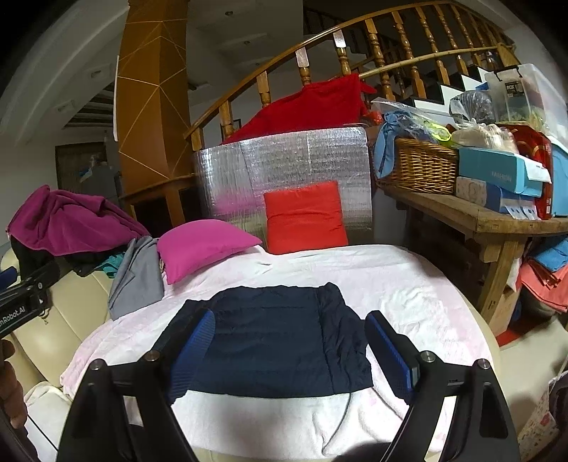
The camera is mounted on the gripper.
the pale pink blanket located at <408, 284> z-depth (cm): 63.4
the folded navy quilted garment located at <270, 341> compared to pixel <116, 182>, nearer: folded navy quilted garment located at <270, 341>
